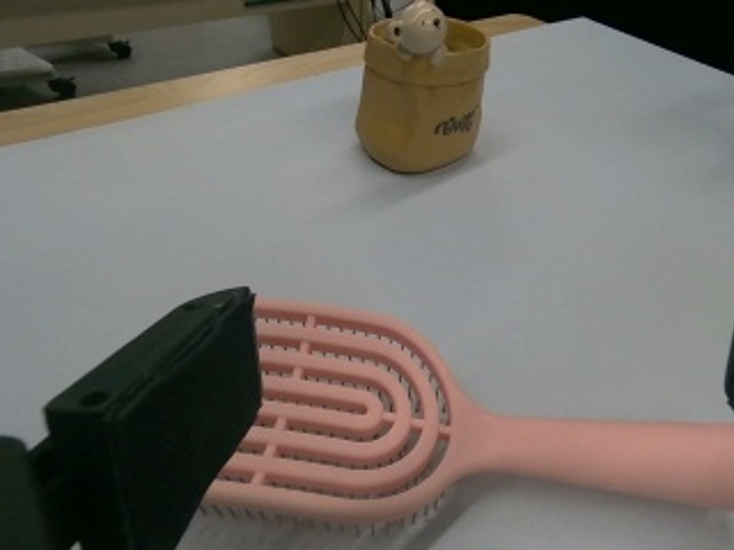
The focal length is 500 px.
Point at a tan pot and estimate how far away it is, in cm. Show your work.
Location: (418, 115)
Endpoints: (362, 87), (481, 102)
Span in pixels = √((481 - 362)² + (102 - 87)²) = 120 px
Physical span ≈ 7.6 cm
Distance = focal length · physical span / span in pixels = 500 · 7.6 / 120 = 31.7 cm
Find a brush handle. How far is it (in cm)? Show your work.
Location: (689, 464)
Endpoints: (616, 491), (626, 423)
Span in pixels = √((626 - 616)² + (491 - 423)²) = 69 px
Physical span ≈ 2.3 cm
Distance = focal length · physical span / span in pixels = 500 · 2.3 / 69 = 16.7 cm
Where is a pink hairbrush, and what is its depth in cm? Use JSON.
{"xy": [370, 434], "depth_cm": 16.4}
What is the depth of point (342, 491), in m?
0.146
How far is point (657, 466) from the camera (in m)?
0.166
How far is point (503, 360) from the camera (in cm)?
22.6
